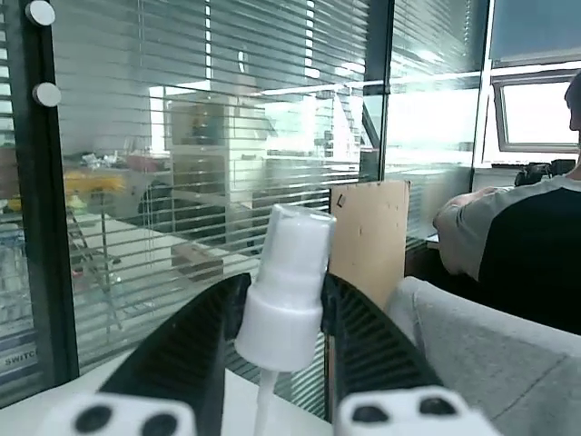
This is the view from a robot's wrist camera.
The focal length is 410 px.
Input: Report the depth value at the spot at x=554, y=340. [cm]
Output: Approximately 37.9cm.
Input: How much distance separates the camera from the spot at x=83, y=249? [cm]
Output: Approximately 59.5cm.
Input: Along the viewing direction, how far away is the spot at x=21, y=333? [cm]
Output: Approximately 55.5cm.
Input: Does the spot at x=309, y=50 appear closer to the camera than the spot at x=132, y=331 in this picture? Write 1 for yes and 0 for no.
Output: 0
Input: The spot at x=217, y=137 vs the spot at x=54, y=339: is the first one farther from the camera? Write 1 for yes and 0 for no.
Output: 1
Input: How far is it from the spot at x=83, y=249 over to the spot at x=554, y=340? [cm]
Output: Approximately 59.5cm.
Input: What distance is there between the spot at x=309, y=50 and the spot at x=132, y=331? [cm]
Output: Approximately 64.7cm.
